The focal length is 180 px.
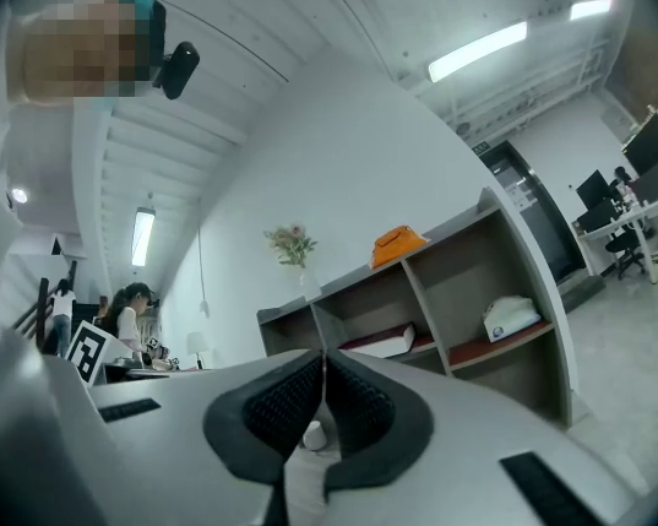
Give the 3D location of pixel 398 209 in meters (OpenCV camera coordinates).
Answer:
(0.234, -0.180, 0.583)

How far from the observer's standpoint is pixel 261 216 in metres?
1.033

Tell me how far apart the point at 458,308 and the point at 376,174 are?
52.5 cm

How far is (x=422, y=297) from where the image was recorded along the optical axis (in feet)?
1.314

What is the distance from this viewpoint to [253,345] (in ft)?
3.273

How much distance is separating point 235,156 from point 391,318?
1.705 metres

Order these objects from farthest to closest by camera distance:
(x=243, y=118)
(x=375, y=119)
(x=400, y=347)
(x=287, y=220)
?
(x=243, y=118) → (x=287, y=220) → (x=375, y=119) → (x=400, y=347)

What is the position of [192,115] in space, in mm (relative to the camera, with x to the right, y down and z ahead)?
(-982, -1054, 929)

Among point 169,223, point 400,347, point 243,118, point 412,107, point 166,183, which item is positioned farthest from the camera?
point 169,223

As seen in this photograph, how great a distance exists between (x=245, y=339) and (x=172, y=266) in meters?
2.516

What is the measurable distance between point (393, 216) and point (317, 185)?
0.389 metres

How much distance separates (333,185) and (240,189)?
86.2 cm

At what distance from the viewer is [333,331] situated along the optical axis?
596 mm

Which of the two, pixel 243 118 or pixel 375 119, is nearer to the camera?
pixel 375 119

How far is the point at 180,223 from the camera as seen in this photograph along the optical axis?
208.9 cm

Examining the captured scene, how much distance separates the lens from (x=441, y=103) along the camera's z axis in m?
1.295

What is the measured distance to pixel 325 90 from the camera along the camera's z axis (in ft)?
2.753

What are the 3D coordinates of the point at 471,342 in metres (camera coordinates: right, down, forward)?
(0.383, 0.217, 0.408)

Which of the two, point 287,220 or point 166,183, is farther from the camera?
point 166,183

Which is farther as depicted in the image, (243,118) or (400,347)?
(243,118)

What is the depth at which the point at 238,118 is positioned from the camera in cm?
124.2

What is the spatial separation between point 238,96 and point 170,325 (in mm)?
3299

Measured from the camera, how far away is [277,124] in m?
1.065
